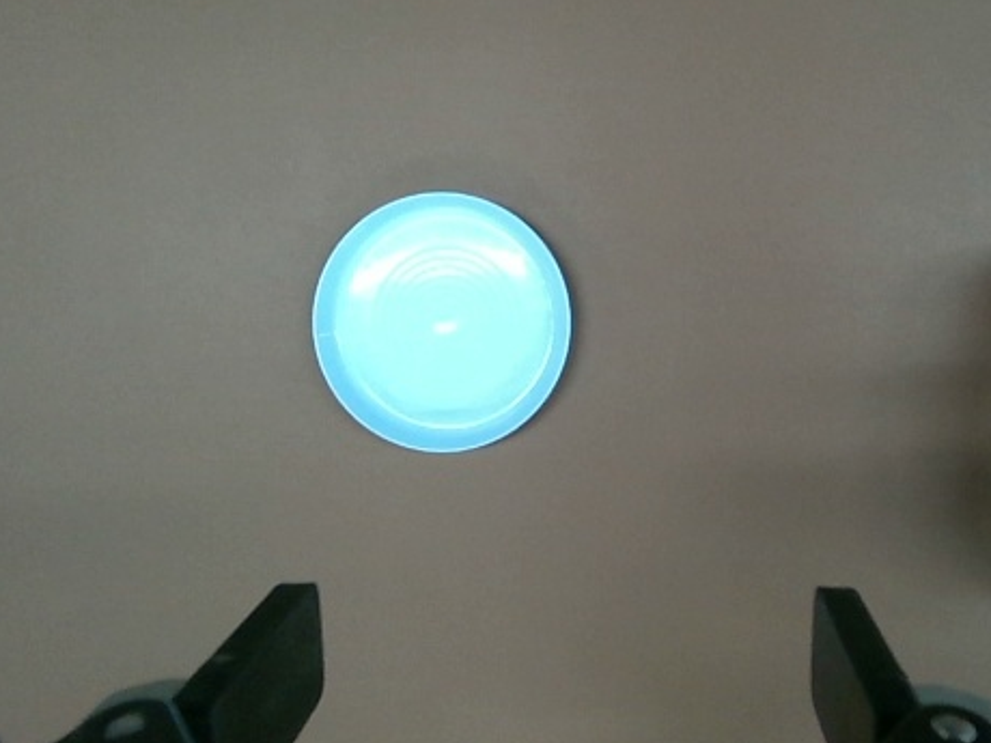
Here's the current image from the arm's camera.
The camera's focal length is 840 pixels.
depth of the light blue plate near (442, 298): 60.4 cm
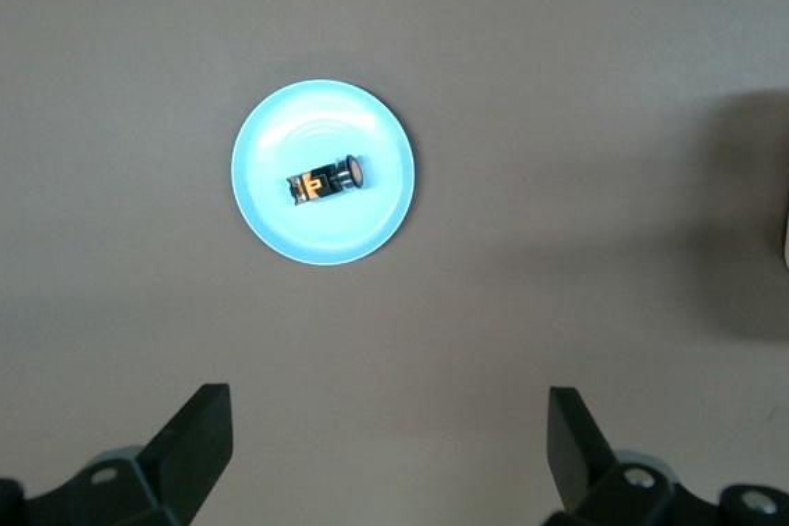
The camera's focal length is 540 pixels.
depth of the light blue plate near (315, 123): 54.2 cm
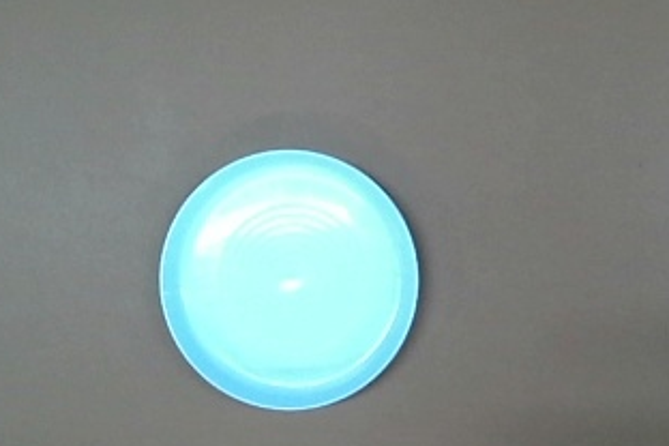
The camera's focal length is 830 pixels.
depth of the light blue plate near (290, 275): 60.1 cm
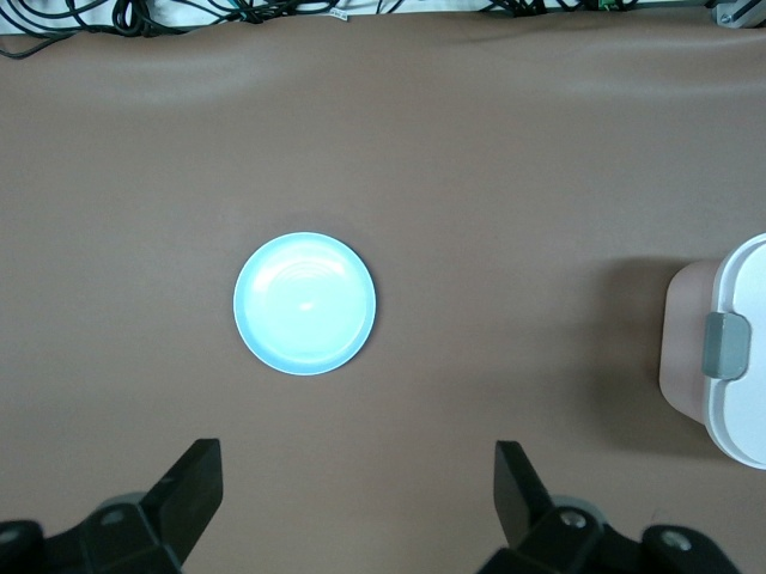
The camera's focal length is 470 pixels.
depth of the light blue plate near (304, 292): 61.1 cm
